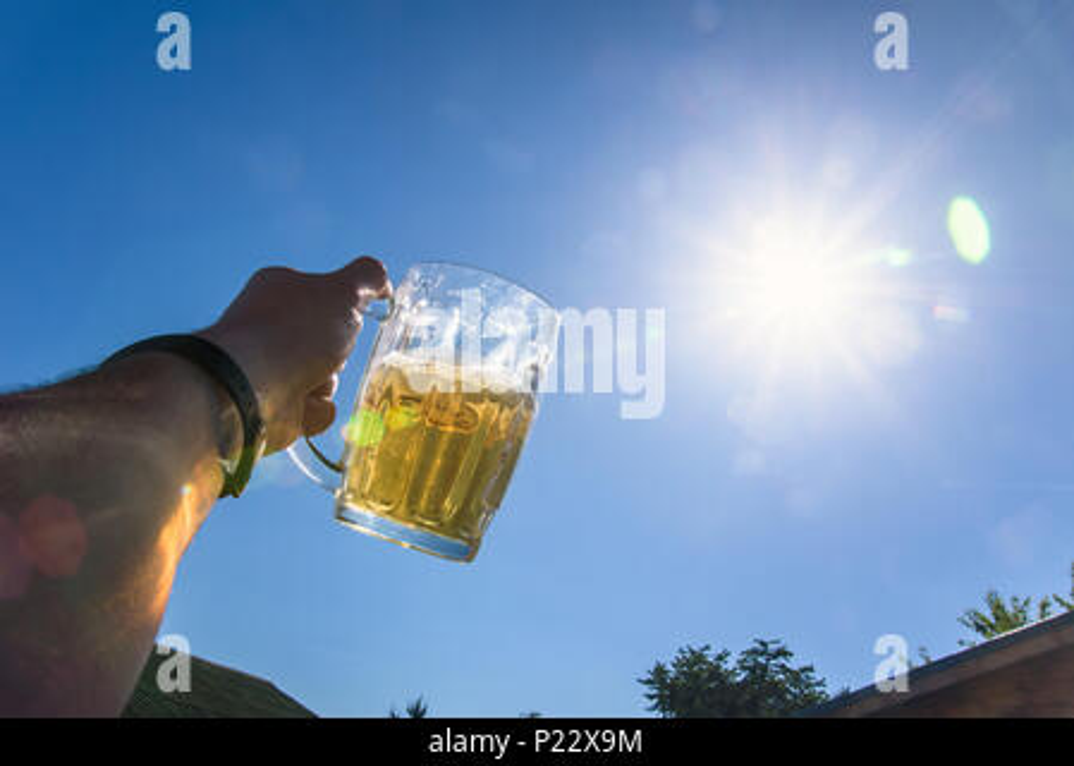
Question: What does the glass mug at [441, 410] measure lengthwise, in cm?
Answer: about 16.5 cm

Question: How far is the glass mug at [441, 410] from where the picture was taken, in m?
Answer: about 0.471 m

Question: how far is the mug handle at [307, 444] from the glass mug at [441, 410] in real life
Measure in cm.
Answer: about 7.6 cm

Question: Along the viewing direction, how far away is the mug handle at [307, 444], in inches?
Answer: about 17.6 in

